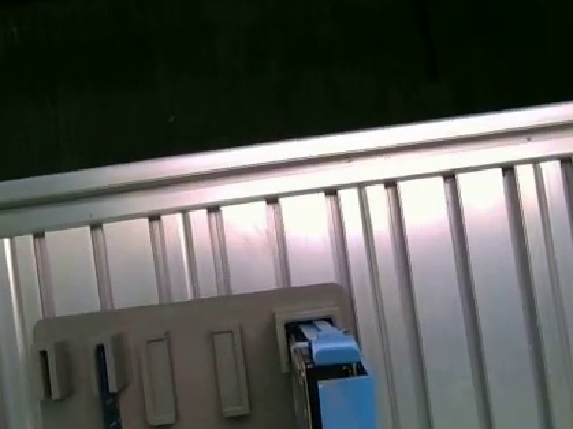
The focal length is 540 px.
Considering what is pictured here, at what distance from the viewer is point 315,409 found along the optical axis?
0.653 feet

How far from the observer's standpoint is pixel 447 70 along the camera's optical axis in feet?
3.902

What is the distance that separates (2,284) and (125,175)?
0.110 m

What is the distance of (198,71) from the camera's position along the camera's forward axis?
3.902 feet

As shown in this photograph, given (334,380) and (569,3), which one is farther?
(569,3)

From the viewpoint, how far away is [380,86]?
1.182 meters

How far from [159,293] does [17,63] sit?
3.426ft

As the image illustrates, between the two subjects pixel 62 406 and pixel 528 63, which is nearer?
pixel 62 406

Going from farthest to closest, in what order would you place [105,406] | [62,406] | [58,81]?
[58,81] → [62,406] → [105,406]

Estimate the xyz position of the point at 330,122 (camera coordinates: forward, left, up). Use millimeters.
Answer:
(1167, -92, 193)

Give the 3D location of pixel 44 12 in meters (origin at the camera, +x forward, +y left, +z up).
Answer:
(1.201, 0.529, 0.438)

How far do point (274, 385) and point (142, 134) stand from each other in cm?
92.1

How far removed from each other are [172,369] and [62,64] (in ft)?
3.398

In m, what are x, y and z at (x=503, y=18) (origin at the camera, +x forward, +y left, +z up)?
(1.210, -0.469, 0.421)

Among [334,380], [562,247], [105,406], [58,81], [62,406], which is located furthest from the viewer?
[58,81]

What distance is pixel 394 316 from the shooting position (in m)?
0.355

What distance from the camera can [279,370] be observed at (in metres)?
0.340

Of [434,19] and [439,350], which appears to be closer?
[439,350]

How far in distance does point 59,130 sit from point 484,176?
40.32 inches

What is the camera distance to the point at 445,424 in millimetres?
347

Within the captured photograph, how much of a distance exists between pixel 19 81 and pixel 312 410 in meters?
1.203

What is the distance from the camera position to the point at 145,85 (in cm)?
118.4

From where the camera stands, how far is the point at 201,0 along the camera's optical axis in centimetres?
121.4
